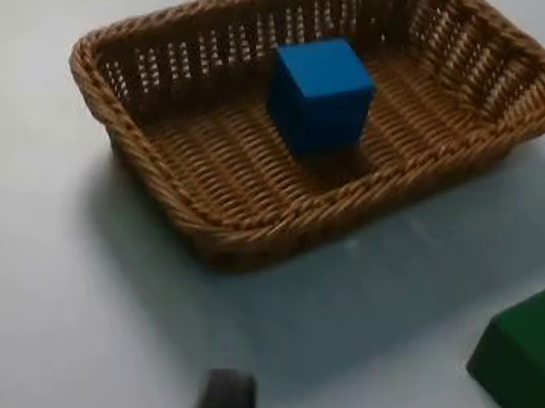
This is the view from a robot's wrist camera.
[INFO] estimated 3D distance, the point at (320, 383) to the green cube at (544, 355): 5 inches
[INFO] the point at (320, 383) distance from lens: 20 inches
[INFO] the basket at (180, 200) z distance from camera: 19 inches
